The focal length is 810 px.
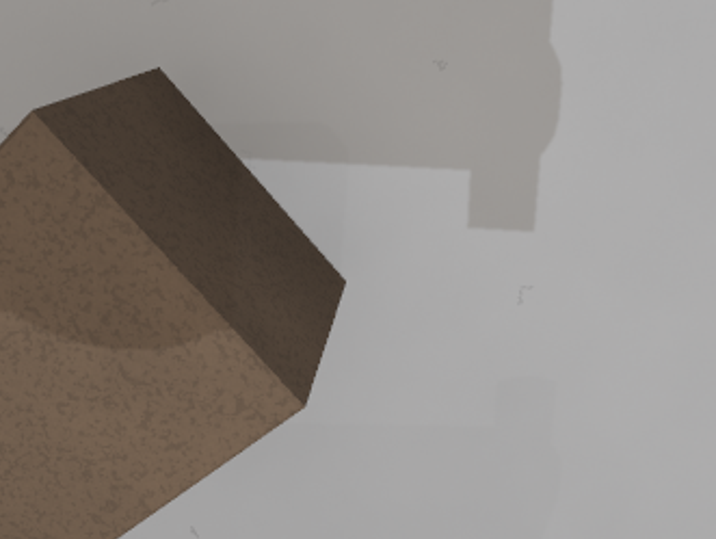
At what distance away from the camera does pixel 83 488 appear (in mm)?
143

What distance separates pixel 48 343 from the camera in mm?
134

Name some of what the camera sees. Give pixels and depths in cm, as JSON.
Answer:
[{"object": "box", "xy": [89, 323], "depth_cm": 13.2}]

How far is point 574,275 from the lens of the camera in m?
0.185

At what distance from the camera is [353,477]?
8.22 inches

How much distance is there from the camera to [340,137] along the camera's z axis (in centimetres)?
17.9

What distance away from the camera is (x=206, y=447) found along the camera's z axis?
0.451 ft
